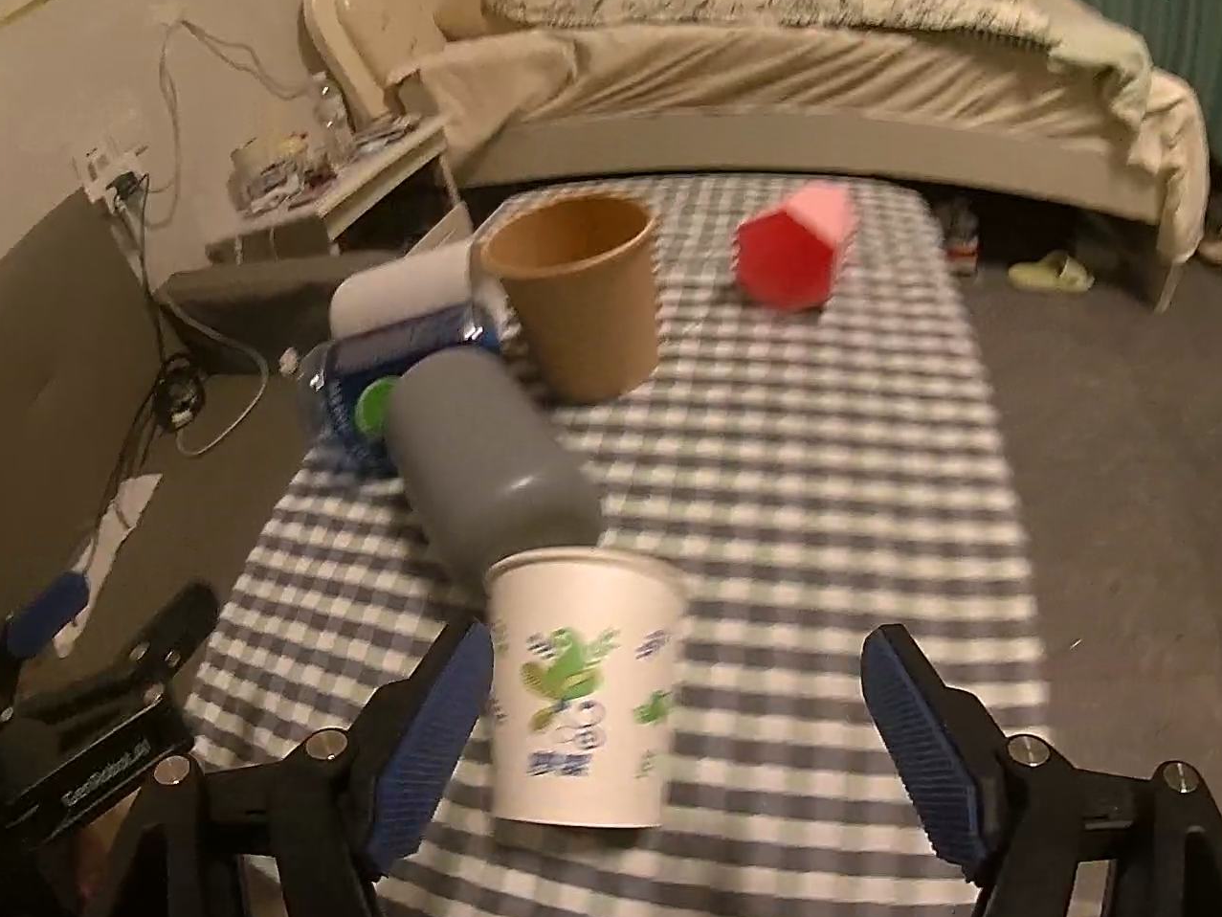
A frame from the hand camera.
<question>If the slipper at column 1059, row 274 stays put and the brown paper cup is nudged so they touch, which way is the brown paper cup nudged, right or left, as the camera sees it?
Options: right | left</question>
<answer>right</answer>
<question>In 'the slipper is ___ the camera than the brown paper cup', which phrase, farther from or closer to, would make the sentence right?
Options: farther from | closer to</question>
<answer>farther from</answer>
<question>As a diptych made by cutting this image in two, which panel shows the slipper, left or right?
Options: left | right</question>
<answer>right</answer>
